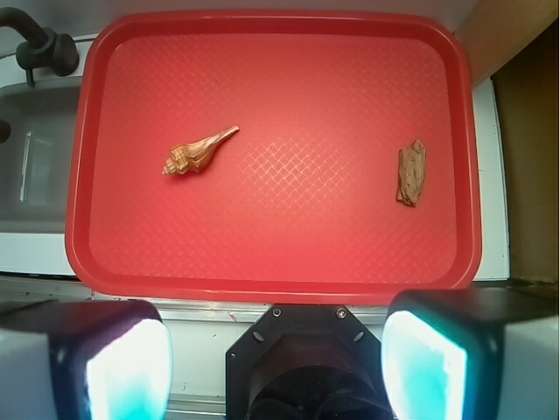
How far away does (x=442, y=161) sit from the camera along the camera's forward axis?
0.299 meters

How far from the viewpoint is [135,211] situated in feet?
0.992

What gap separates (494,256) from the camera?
303 millimetres

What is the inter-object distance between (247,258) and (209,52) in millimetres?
231

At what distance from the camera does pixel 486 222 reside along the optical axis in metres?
0.307

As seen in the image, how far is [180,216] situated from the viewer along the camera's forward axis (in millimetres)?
301

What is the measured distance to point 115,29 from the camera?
1.016 feet

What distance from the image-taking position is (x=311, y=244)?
294mm

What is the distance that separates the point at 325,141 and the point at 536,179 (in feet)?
0.732

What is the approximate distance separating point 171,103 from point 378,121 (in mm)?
224

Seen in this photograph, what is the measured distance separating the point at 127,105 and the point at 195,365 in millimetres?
289

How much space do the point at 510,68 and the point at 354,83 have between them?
18.3 centimetres

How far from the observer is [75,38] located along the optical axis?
32.8 centimetres

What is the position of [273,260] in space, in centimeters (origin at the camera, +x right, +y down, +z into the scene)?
(0.7, 4.7, 29.4)

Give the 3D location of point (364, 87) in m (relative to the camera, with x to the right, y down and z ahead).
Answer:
(0.107, -0.138, 0.307)

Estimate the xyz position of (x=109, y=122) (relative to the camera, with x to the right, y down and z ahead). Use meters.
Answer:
(-0.174, -0.101, 0.312)

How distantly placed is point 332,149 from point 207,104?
0.142m

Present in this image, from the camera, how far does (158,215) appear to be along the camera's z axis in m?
0.301
